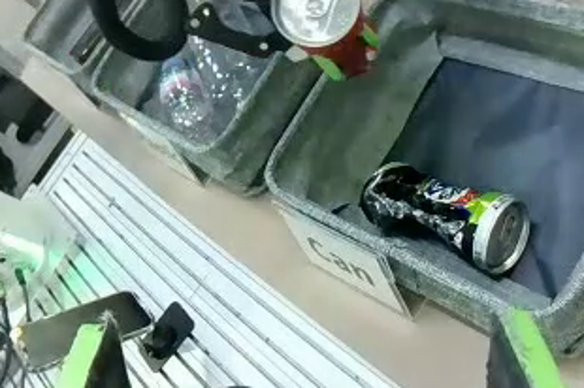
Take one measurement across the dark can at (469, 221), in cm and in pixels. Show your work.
True span ~ 12.9 cm
Edge pixels: (368, 181), (525, 244)
Span in pixels = sqrt((525 - 368)**2 + (244 - 181)**2) = 169 px
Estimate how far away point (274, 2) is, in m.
0.41
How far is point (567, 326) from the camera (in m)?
0.38
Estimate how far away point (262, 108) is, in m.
0.62
